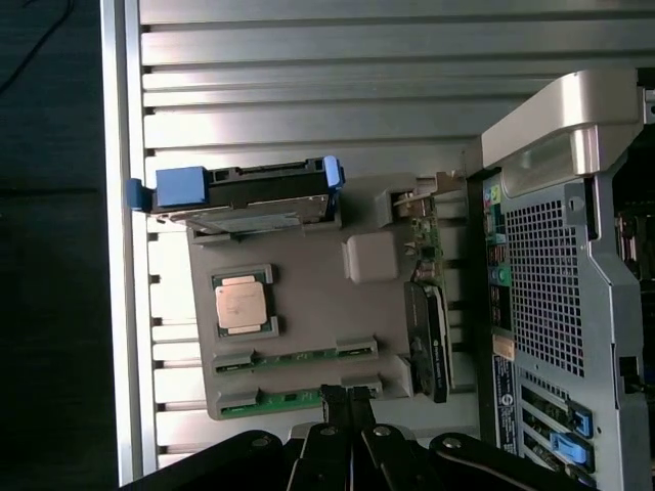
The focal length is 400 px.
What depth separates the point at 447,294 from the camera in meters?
0.385

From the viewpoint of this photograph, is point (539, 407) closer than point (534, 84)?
Yes

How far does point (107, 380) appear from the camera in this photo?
3.876 feet

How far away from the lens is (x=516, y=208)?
1.021 feet

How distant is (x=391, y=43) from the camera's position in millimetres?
390

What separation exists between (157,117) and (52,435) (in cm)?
122.9

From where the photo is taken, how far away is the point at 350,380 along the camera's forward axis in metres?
0.365

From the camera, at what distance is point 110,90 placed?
379mm

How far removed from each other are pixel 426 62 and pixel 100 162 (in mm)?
1135

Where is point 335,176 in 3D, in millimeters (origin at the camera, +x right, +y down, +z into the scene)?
(5, -39, 216)

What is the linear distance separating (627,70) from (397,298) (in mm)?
232

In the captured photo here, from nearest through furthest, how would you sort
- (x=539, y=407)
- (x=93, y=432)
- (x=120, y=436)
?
(x=539, y=407)
(x=120, y=436)
(x=93, y=432)

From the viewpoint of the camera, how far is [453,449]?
0.095 meters

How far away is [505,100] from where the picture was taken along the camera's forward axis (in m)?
0.392

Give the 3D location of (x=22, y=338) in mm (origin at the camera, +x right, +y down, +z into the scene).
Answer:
(-909, 262, 1188)

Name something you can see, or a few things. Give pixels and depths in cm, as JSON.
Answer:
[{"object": "dark expansion card", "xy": [429, 343], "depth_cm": 30.2}, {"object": "square silver processor chip", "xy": [243, 304], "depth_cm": 35.5}, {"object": "open black computer case", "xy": [552, 275], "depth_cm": 26.9}, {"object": "grey moulded plastic holder tray", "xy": [307, 297], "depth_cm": 37.0}, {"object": "metal hard drive", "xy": [245, 199], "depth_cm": 22.4}]

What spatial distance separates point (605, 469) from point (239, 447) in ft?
0.774

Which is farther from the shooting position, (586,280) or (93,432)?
(93,432)
